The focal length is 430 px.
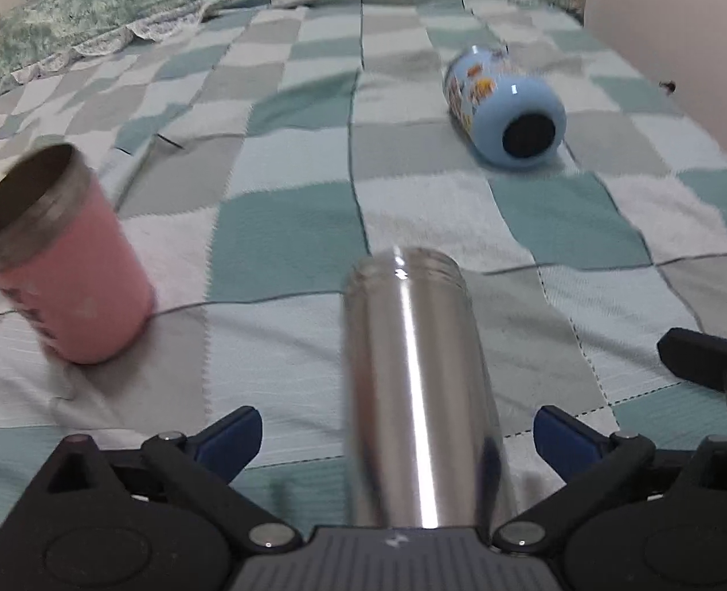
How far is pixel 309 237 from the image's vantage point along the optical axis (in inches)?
10.83

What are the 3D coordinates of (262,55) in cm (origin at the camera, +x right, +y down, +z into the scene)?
(-14.5, -33.0, 51.6)

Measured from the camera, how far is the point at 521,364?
207mm

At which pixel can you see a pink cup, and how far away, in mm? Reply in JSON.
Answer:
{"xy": [60, 260], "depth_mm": 165}

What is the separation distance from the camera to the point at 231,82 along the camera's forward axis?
0.461 meters

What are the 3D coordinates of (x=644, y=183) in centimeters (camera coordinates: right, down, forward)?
(23.7, -9.8, 30.0)

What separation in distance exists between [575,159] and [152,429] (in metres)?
0.370

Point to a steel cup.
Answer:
(415, 392)

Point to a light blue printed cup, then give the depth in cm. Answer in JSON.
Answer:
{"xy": [506, 114], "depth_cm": 28.5}

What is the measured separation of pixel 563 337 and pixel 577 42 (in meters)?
0.566

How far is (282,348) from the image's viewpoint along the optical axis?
0.731 feet

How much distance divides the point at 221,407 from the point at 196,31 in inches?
29.00

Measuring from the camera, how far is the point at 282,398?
0.205 metres

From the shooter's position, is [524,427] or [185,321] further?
[185,321]

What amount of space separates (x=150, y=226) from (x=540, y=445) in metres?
0.296

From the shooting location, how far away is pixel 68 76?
1.982 ft

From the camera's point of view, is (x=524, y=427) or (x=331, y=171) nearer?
(x=524, y=427)

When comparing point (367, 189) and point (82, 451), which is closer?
point (82, 451)

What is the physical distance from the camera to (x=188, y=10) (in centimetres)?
68.4

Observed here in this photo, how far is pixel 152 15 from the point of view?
2.275 feet
